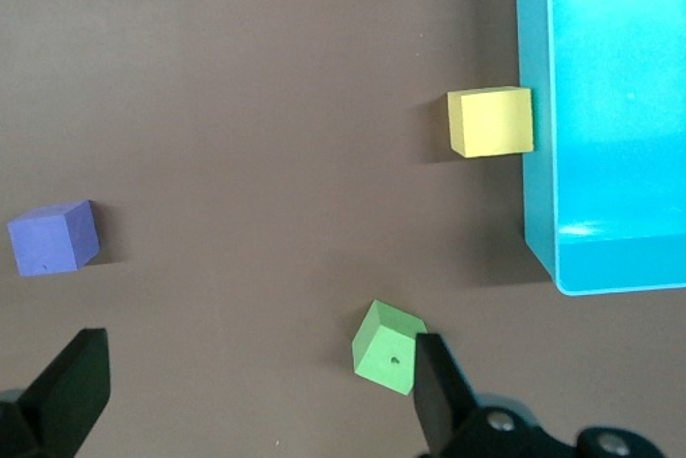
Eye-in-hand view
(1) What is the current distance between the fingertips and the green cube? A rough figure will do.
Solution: Roughly 39 centimetres.
